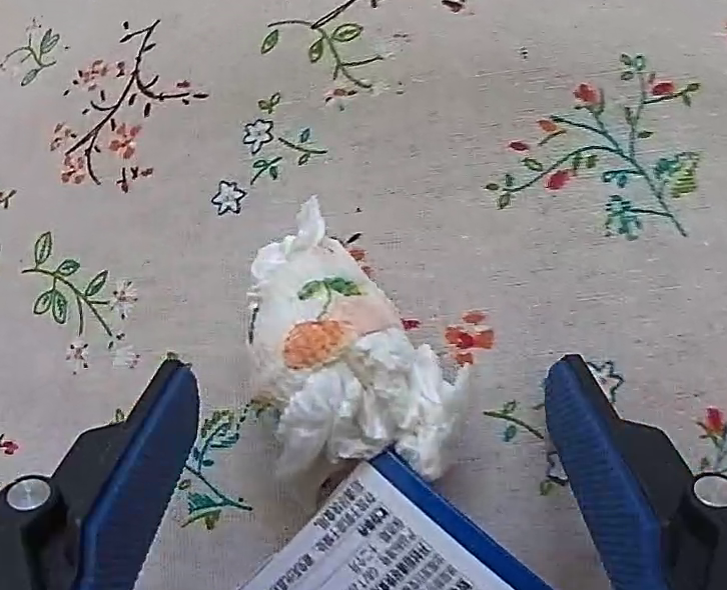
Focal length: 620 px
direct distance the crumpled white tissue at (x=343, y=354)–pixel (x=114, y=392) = 74 mm
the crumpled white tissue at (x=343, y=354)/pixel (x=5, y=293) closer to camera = the crumpled white tissue at (x=343, y=354)
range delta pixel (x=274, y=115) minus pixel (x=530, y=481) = 35 mm
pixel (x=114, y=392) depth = 154 mm
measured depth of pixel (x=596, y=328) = 128 mm
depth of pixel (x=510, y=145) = 142 mm
